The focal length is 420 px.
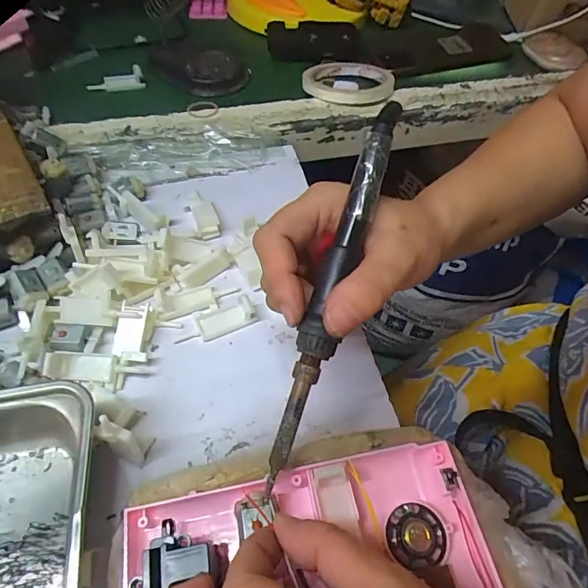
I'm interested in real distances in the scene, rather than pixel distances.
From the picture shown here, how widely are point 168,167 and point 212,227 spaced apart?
0.098m

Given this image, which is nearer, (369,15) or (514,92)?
(514,92)

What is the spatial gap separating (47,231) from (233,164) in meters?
0.169

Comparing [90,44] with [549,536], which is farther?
[90,44]

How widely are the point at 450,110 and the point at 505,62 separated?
0.452ft

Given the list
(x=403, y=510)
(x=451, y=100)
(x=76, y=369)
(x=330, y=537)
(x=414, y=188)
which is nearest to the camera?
(x=330, y=537)

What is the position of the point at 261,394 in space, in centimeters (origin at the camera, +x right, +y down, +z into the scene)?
(-2.2, 6.6, 27.6)

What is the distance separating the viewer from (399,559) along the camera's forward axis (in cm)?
19.6

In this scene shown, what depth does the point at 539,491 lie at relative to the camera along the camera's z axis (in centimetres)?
28.6

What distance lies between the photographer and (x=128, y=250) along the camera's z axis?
12.26 inches

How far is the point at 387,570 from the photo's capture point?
0.504 feet

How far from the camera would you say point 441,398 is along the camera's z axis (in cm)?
35.4

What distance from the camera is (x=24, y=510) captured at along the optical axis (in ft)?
0.736

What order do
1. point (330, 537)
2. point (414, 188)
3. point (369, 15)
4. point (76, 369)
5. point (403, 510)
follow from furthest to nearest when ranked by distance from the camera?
point (414, 188) → point (369, 15) → point (76, 369) → point (403, 510) → point (330, 537)

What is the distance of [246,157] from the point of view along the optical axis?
0.399m

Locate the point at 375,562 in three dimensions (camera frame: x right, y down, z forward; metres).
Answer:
(0.031, 0.100, 0.157)

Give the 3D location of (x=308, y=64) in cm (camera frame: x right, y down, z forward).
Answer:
(1.8, -27.5, 50.3)

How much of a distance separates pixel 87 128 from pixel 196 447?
1.049 ft

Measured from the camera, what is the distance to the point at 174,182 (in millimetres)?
388

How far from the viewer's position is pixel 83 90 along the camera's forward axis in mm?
457

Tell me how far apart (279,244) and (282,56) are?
0.427 meters

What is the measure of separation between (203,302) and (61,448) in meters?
0.126
